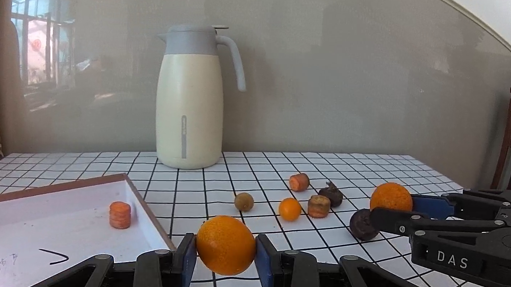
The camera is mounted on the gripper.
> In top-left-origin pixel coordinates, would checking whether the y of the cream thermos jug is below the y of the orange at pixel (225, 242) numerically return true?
Yes
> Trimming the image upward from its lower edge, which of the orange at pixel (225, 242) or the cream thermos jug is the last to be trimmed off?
The cream thermos jug
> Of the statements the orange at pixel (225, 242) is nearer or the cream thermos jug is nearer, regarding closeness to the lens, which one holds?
The orange is nearer
